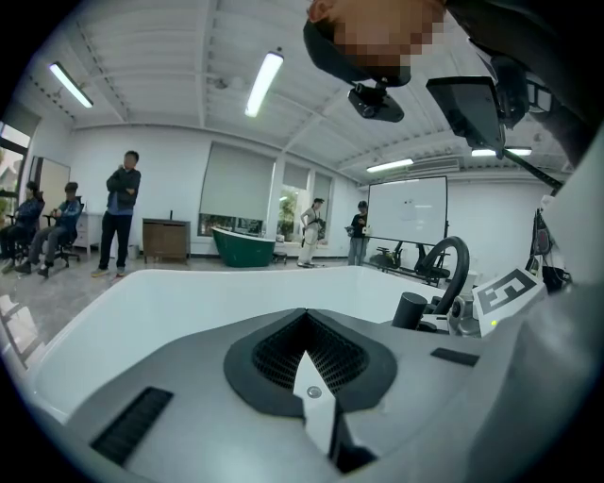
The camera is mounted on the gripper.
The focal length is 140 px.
the surface at (190, 153) depth value: 2.12 m
the surface at (248, 167) depth value: 2.85 m
farthest of the surface at (258, 287) and the surface at (242, 155): the surface at (242, 155)
